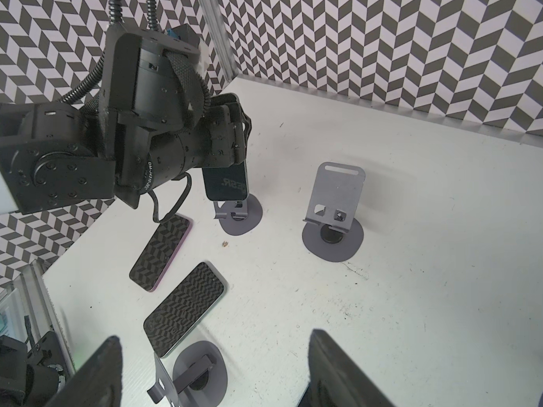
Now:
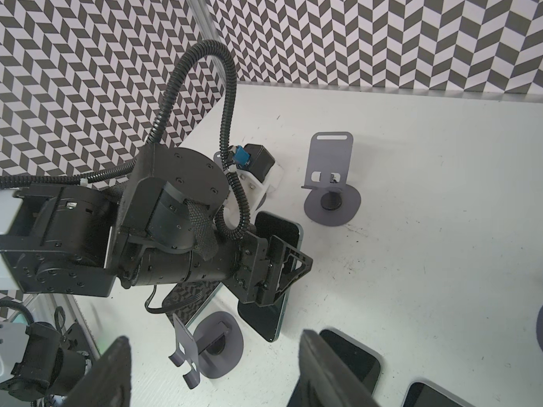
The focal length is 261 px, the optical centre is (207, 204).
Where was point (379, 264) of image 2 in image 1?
[377, 313]
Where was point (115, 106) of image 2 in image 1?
hidden
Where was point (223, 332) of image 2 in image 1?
[207, 368]
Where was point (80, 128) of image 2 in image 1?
hidden
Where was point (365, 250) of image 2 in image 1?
[364, 295]
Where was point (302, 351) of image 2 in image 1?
on the gripper
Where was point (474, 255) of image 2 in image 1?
[477, 317]
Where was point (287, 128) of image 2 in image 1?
[290, 139]
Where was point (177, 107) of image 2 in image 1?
hidden
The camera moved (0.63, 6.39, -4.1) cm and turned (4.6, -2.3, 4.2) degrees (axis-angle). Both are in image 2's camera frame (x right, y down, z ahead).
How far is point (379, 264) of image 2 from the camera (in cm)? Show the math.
Match in image 1: (377, 313)
Lens distortion: small, but non-square pixels can throw off triangulation
Depth by eye ≈ 35.6 cm
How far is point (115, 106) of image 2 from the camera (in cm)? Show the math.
Match in image 1: hidden, so can't triangulate
Depth by eye ≈ 67.7 cm
